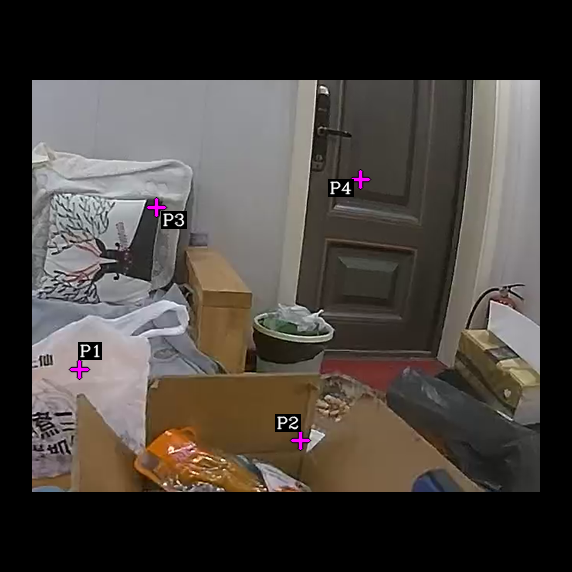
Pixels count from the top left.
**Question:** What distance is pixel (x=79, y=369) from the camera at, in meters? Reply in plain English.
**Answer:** I'd say 0.42 m.

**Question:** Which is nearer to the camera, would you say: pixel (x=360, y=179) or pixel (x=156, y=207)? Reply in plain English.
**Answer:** The nearer one is pixel (x=156, y=207).

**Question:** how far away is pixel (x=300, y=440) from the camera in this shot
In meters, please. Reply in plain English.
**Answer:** Around 0.37 m.

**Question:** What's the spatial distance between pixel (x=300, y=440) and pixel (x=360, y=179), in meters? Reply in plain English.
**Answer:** Roughly 1.96 m.

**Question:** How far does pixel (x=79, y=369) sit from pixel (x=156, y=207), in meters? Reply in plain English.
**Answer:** 1.24 m

